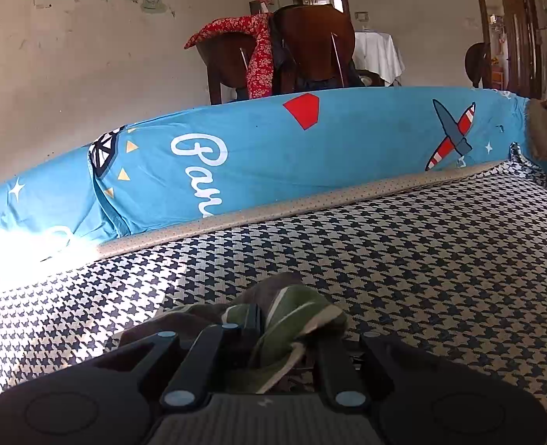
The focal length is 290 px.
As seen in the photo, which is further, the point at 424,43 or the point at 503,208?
the point at 424,43

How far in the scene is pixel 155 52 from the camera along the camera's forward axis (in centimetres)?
115.3

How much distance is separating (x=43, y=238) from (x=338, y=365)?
0.529m

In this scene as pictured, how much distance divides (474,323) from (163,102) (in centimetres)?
142.9

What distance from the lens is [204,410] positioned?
0.051m

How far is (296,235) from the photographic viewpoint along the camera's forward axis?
378mm

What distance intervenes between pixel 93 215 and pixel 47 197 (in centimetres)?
10.1

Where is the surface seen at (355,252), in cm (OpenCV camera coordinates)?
(9.7, 3.4, 33.4)

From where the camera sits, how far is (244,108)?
42.1 centimetres

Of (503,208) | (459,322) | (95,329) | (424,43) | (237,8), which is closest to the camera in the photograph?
(459,322)

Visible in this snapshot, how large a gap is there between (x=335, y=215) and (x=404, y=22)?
3593 millimetres

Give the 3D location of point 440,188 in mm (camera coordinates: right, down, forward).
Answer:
(289, -62, 443)

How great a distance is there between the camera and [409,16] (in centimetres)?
254.8

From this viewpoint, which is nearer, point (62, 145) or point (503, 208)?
point (503, 208)

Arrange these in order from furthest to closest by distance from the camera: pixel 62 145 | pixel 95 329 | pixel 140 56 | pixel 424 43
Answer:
pixel 424 43 > pixel 140 56 > pixel 62 145 > pixel 95 329

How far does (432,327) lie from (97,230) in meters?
0.478

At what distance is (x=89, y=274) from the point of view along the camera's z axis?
36.1 centimetres

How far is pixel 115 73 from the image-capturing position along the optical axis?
1.002 meters

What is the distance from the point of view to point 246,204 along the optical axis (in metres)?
0.443

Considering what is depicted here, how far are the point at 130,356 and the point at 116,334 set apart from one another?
25.1 cm

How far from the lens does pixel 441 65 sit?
265.0cm

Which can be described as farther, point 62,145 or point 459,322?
point 62,145

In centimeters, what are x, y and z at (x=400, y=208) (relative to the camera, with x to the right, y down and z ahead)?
(18.7, -2.4, 40.4)
